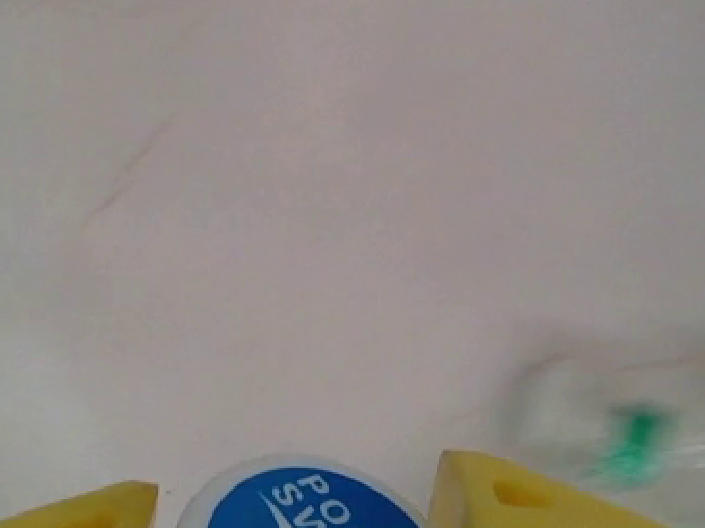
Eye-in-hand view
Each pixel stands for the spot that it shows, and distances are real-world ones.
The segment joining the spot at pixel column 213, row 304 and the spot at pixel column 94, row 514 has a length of 30.0 centimeters.
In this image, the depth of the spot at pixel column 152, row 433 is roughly 36.4 centimeters.
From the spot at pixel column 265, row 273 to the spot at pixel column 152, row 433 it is 8.8 centimeters.
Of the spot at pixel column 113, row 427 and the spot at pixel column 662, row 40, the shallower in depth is the spot at pixel column 113, row 427.
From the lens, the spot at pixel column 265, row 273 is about 38.3 centimeters away.
